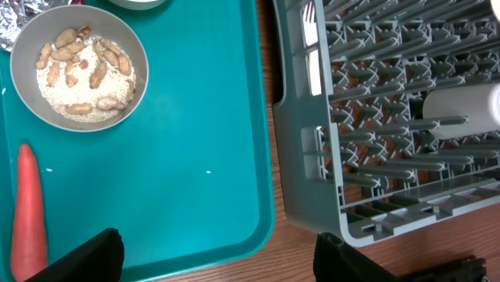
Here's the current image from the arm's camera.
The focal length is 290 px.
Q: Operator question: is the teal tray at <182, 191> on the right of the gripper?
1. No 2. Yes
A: 1.
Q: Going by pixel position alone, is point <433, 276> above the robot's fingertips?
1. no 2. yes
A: 1.
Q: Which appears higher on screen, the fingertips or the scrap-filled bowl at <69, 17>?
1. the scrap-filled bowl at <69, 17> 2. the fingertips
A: 1.
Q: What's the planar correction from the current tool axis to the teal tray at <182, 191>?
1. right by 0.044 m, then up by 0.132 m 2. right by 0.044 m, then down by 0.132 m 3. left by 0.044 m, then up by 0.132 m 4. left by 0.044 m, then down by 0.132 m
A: 4.
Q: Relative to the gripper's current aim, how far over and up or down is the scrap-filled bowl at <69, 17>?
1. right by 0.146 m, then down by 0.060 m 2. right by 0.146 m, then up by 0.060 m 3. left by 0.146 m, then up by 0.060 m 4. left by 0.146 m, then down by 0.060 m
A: 3.
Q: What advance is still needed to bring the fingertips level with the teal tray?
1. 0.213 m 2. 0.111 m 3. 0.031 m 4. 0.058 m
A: 1.
